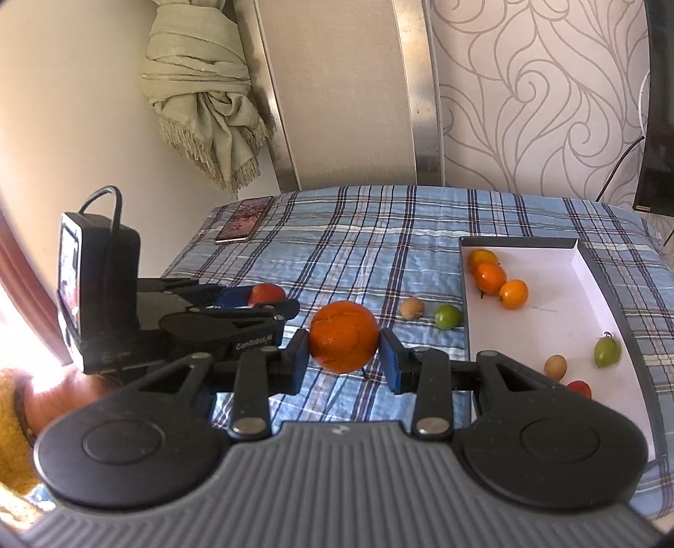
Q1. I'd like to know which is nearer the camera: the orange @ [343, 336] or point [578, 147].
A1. orange @ [343, 336]

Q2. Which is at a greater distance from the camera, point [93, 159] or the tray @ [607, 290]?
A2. point [93, 159]

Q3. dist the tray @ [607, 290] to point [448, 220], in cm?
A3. 27.8

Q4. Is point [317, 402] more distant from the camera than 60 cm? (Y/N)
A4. N.

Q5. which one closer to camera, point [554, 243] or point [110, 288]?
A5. point [110, 288]

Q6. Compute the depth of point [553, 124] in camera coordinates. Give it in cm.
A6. 49.4

